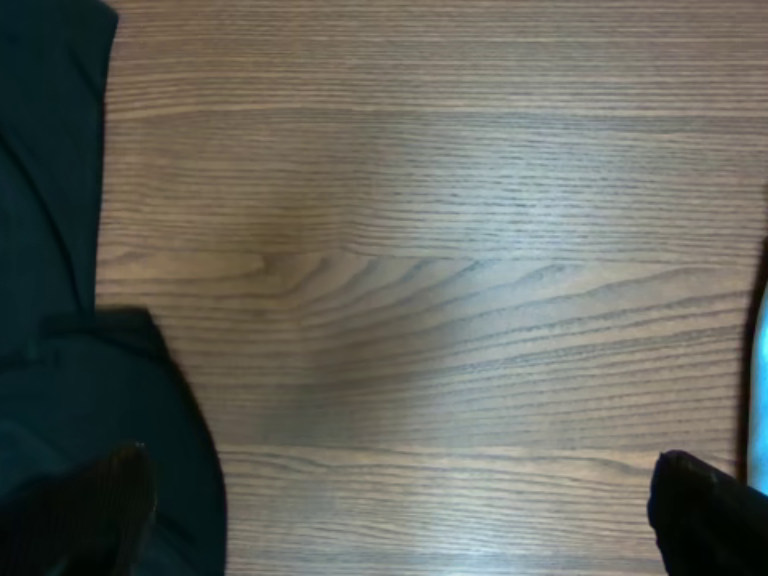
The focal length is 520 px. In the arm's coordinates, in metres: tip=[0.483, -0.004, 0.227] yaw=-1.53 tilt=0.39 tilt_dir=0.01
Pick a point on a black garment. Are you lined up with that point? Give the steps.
Black garment: at (36, 378)
Going straight down, the gripper lands at: (400, 319)
Error right in the picture ~ -0.224 m
Error up in the picture ~ -0.037 m
Picture right, in the arm's axes = (cos(yaw), sin(yaw)) = (cos(-1.53), sin(-1.53)) = (0.041, -0.999)
Picture up, in the arm's axes = (-sin(yaw), cos(yaw)) = (0.999, 0.041)
Move = error right * picture right + error up * picture up = -0.224 * (0.041, -0.999) + (-0.037) * (0.999, 0.041) = (-0.046, 0.222) m
Goal = tip + move = (0.483, -0.004) + (-0.046, 0.222) = (0.437, 0.218) m
Distance to move = sqrt((-0.046)**2 + 0.222**2) = 0.227 m
Lined up (within 0.02 m)? 0.227 >= 0.02, so no
